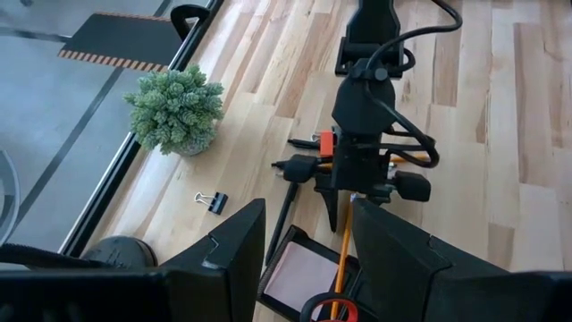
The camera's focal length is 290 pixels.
### left or right to line up w/ the binder clip?
left

### What forward advance puts the fingertips level with the binder clip? Roughly is fine.
around 31cm

### Quick check: fingertips to the red-handled scissors, along the approach axis, how far? Roughly is fine.
around 10cm

### need to line up on the red-handled scissors, how much each way
Roughly is fine.
right: 3cm and down: 14cm

